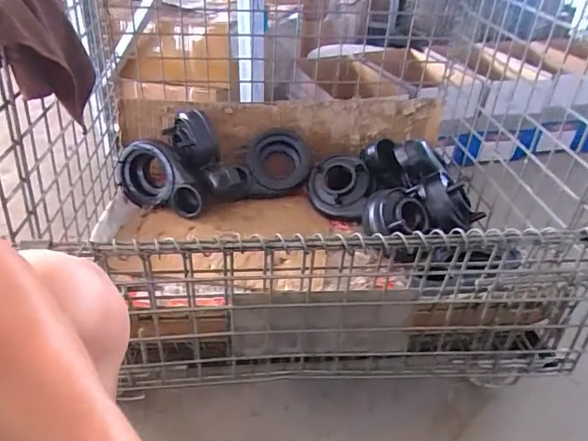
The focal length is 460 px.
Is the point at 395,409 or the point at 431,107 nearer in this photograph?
the point at 395,409

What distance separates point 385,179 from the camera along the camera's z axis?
956mm

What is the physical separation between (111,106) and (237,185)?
319mm

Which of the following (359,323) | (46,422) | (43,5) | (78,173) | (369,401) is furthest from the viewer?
(369,401)

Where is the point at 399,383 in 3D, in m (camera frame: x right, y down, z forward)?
(0.186, 0.290, 0.827)

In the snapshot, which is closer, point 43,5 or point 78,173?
point 43,5

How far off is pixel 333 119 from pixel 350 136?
0.205 ft

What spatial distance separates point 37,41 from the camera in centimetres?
44.6

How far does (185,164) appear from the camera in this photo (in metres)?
0.964

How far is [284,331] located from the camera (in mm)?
623

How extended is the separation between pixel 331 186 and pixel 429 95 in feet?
1.055

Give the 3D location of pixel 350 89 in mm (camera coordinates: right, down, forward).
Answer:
(144, -334, 1181)

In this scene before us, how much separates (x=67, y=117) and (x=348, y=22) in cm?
143.4

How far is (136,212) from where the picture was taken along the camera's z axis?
3.212ft

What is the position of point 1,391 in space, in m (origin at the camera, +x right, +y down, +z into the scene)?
(-0.168, 0.098, 0.254)

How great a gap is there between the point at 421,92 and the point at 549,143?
850 mm

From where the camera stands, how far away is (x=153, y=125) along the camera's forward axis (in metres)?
1.039

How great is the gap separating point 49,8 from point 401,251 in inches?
19.29

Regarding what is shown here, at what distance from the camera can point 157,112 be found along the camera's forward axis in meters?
1.001

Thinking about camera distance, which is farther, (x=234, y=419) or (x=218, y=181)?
(x=218, y=181)

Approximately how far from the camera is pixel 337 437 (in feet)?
2.571

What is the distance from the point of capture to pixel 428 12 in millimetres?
2160

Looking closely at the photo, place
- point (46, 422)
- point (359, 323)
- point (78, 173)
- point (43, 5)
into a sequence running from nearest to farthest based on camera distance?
point (46, 422), point (43, 5), point (359, 323), point (78, 173)
